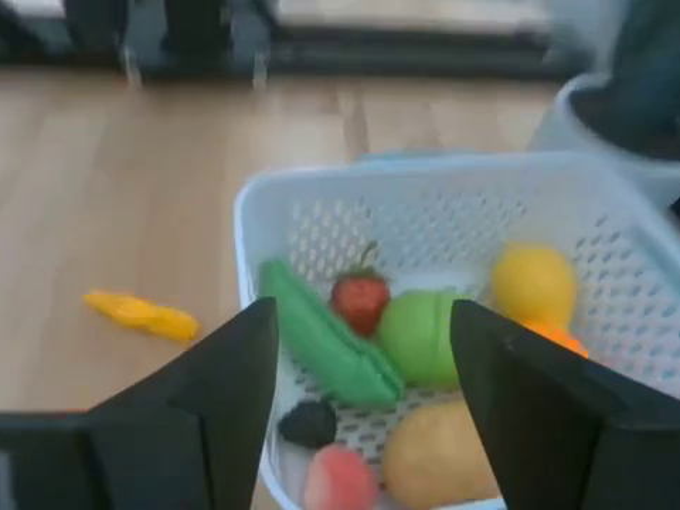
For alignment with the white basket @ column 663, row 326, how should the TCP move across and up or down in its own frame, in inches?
6.0 inches right, then 2.0 inches down

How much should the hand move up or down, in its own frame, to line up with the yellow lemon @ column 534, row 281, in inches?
1.8 inches down

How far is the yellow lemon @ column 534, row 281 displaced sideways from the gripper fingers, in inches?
4.2 inches right

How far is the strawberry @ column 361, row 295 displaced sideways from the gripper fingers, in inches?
0.5 inches right

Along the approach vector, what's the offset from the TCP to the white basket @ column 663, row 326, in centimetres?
9.1 centimetres

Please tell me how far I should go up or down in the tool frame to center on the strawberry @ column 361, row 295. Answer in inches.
2.0 inches down

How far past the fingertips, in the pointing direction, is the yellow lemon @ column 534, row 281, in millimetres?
129 millimetres

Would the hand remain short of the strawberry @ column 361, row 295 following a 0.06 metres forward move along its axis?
yes

